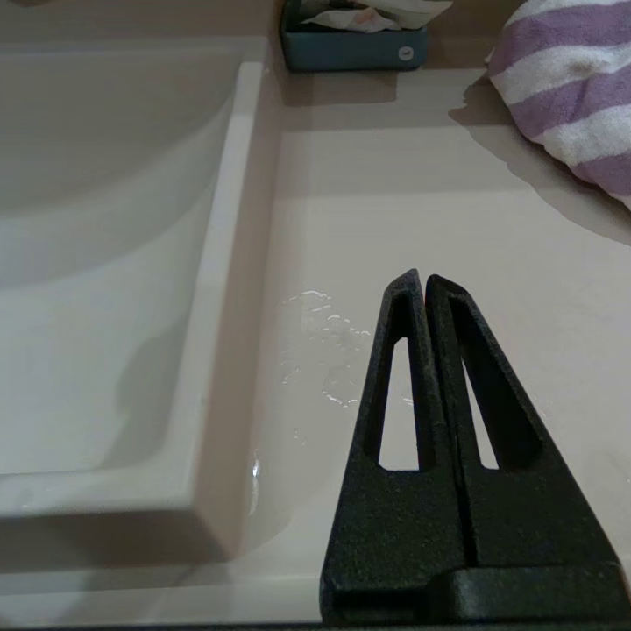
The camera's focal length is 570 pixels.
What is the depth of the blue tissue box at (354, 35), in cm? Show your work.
Real size ~ 11.1 cm
Opposite edges: (280, 35), (427, 35)
Apparent size = 427 - 280 = 147 px
Distance from the camera = focal length * real size / apparent size = 570 * 11.1 / 147 = 43.0 cm
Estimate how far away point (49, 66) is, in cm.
37.8
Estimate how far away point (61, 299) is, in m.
0.36
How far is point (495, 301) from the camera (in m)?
0.32
